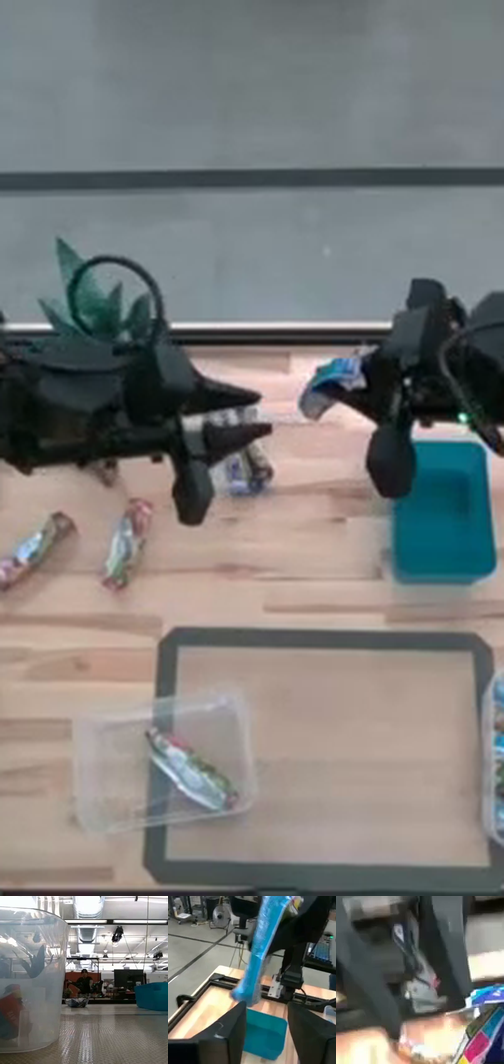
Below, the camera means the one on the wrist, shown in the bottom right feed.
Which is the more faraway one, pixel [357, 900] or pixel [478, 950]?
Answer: pixel [478, 950]
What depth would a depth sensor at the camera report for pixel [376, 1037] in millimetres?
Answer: 692
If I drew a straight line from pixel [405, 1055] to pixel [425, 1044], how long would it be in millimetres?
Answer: 48
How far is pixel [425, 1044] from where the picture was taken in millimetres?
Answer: 658
